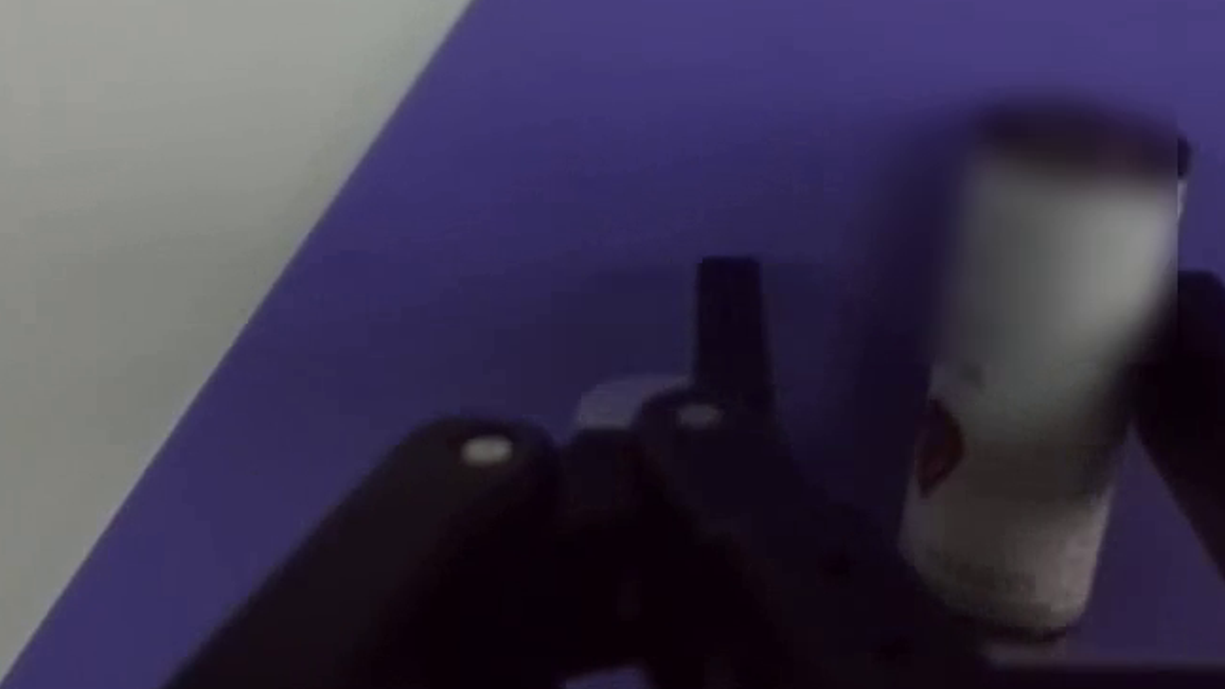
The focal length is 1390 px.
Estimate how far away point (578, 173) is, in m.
0.184
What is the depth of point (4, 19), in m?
0.187
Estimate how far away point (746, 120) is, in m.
0.180
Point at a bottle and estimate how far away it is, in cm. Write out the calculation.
Position in the image: (1034, 415)
Opposite edges: (933, 354), (1129, 393)
Size in pixels = √((1129 - 933)² + (393 - 354)²) = 200 px
Physical size ≈ 2.4 cm
Distance from the camera = focal length × physical size / size in pixels = 1390 × 2.4 / 200 = 16.7 cm
